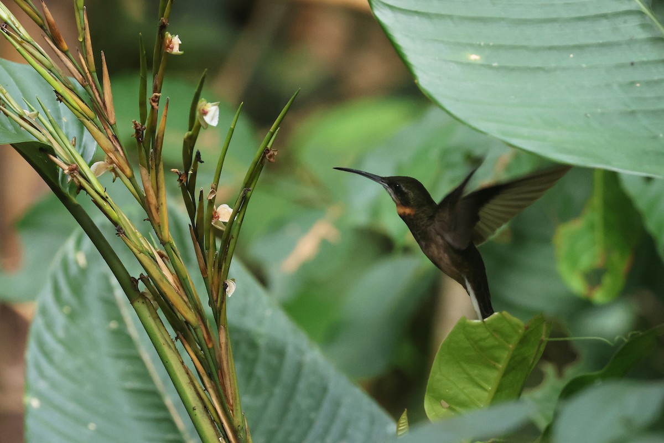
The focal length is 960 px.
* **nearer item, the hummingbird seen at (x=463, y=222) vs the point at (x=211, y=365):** The point at (x=211, y=365)
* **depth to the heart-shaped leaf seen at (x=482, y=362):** 41.2 cm
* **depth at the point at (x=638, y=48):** 42.3 cm
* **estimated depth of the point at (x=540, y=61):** 41.9 cm
